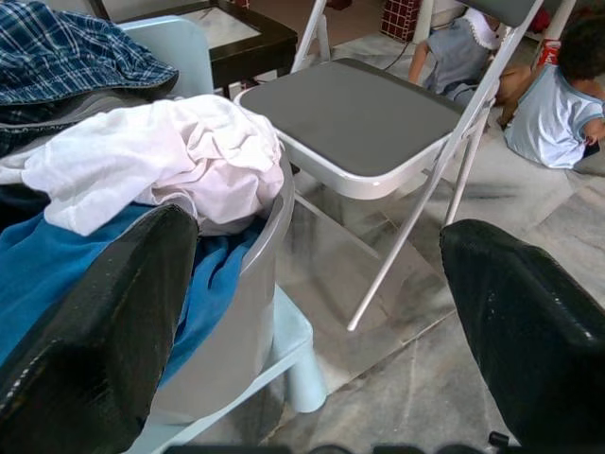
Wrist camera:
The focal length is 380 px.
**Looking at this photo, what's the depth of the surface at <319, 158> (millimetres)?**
633 millimetres

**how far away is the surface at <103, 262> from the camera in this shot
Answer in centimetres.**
7.1 centimetres

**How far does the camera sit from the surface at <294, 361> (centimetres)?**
59.2 centimetres

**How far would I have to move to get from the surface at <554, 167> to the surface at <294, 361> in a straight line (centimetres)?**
111.7 centimetres

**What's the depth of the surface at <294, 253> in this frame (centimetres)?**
102.9 centimetres

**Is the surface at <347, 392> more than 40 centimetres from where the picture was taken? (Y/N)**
Y

